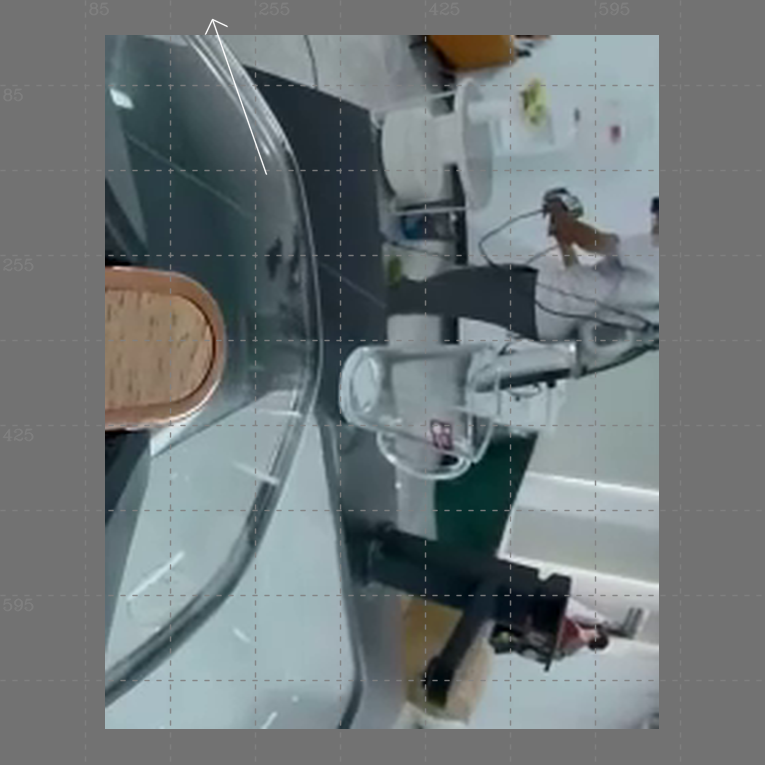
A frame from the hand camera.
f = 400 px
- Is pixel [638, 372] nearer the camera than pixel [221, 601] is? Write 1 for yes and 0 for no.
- 0
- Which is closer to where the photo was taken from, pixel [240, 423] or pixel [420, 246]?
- Pixel [240, 423].
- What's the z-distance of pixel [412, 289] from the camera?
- 1.642 m.
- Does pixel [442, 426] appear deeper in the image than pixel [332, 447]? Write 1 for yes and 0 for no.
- 0
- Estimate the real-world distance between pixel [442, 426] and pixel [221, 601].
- 0.173 m.
